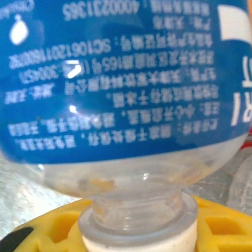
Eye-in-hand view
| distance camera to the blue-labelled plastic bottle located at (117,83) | 52 millimetres |
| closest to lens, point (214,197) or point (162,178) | Point (162,178) |
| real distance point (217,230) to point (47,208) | 141 millimetres |
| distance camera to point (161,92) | 53 millimetres |
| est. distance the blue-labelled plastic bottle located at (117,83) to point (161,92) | 11 millimetres |
